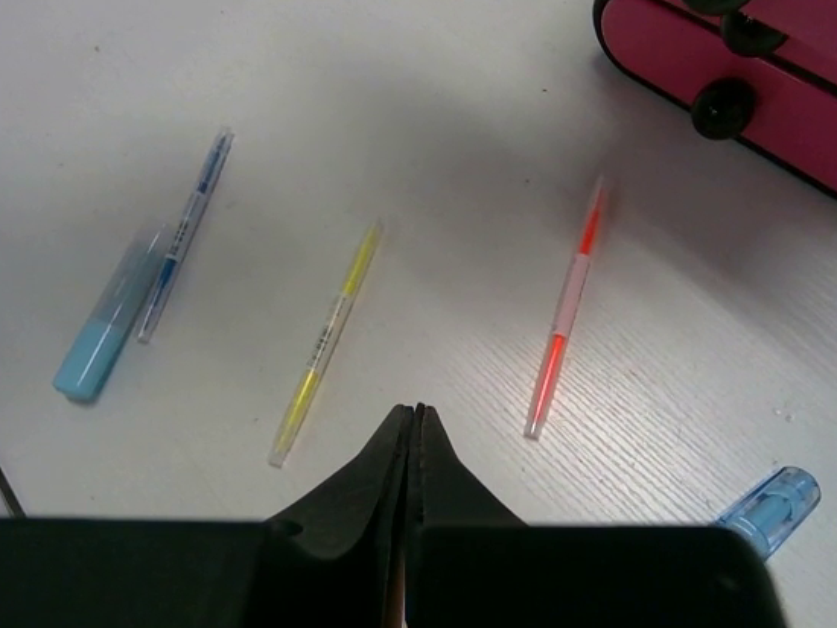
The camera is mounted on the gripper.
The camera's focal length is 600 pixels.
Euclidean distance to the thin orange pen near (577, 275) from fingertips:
19.9cm.
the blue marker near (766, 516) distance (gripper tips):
19.7cm.
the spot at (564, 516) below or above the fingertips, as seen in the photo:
Below.
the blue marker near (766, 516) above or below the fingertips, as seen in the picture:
Below.
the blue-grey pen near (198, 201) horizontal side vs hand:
Left.
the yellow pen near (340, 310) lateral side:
Left.
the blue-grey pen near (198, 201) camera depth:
38.6cm.
